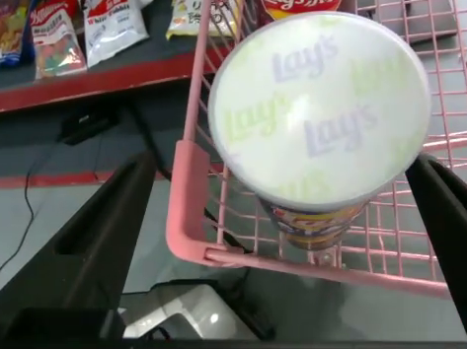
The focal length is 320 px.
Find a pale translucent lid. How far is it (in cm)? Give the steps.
Position in the image: (319, 99)
Opposite edges: (234, 174), (405, 43)
Apparent span = sqrt((405 - 234)^2 + (174 - 43)^2) = 215 px
Physical span: about 6.0 cm
Distance = focal length * physical span / apparent span = 320 * 6.0 / 215 = 8.9 cm
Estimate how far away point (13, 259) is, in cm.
123.1
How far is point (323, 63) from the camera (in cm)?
9.0
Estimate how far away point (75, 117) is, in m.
1.101
